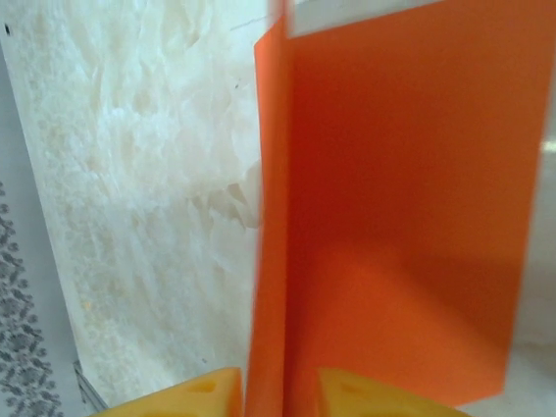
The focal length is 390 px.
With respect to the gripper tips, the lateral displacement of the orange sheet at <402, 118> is 3.3 cm to the right.
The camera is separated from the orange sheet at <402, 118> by 10.3 cm.
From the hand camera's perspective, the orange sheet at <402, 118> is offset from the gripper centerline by 5.7 cm up.
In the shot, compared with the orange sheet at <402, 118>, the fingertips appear lower.
